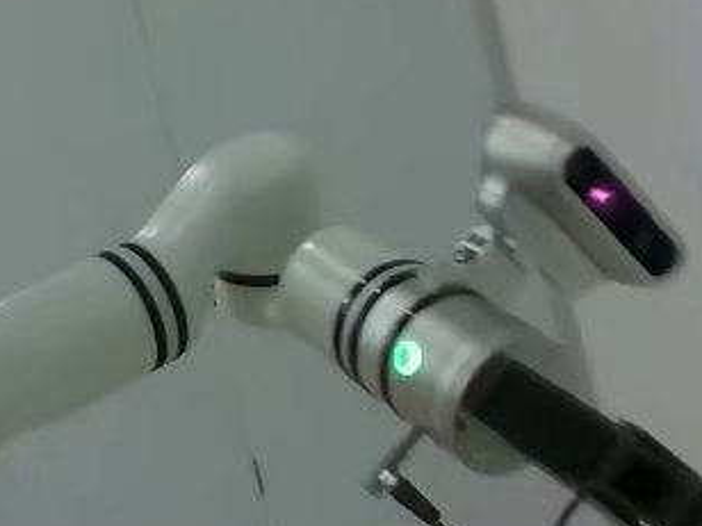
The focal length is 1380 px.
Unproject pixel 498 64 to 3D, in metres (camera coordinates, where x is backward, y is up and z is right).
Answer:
(-1.589, 0.224, 0.165)

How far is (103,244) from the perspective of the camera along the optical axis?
5.186ft

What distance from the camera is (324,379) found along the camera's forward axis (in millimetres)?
1588

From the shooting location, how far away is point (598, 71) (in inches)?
50.40

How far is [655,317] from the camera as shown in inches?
50.06

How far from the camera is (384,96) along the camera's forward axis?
5.237ft

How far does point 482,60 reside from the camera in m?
1.604

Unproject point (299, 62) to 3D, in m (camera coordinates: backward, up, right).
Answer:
(-1.596, 0.231, -0.059)

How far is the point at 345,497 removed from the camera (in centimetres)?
158.7

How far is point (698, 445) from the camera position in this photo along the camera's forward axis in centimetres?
124.4

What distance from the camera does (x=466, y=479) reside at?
159.0 centimetres

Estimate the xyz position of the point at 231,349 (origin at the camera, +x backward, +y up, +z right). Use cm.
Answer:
(-158.6, -10.0, -13.8)
